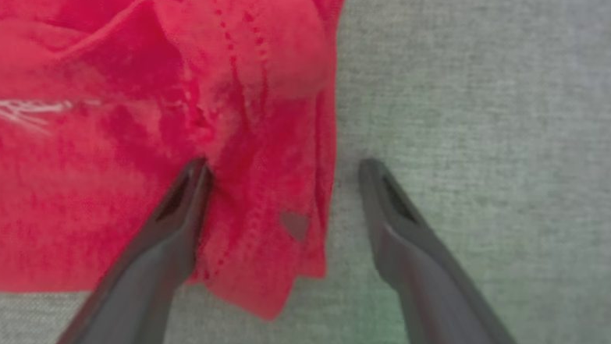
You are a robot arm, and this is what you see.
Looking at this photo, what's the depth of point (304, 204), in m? approximately 0.090 meters
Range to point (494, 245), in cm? approximately 10.6 centimeters
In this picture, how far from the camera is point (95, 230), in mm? approximately 90 millimeters
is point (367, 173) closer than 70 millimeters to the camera no
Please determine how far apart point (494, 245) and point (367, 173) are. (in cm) approximately 4.1 centimeters
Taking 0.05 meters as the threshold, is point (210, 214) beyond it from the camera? yes
